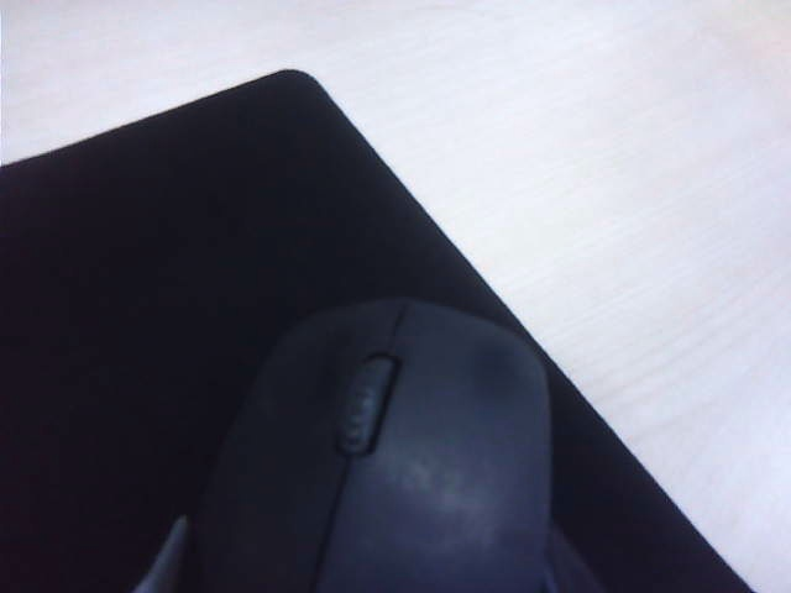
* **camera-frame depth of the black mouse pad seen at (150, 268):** 12.8 centimeters.
